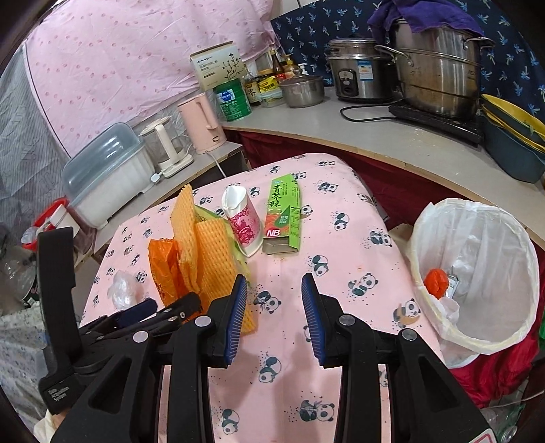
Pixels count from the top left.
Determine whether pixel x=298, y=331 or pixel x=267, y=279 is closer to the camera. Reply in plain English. Closer: pixel x=298, y=331
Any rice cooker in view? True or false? True.
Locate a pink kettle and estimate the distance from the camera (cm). x=204, y=123, 72.9 centimetres
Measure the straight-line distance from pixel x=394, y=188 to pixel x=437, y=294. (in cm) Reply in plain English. About 32.2 centimetres.
